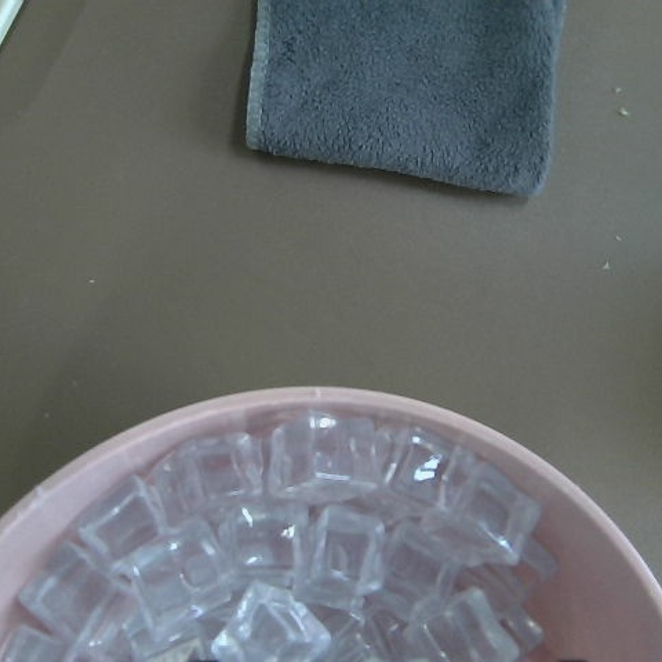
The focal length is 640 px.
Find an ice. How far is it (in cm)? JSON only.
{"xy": [344, 571], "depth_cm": 18.8}
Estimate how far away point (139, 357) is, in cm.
24.8
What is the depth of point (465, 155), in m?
0.25
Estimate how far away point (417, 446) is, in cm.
17.3
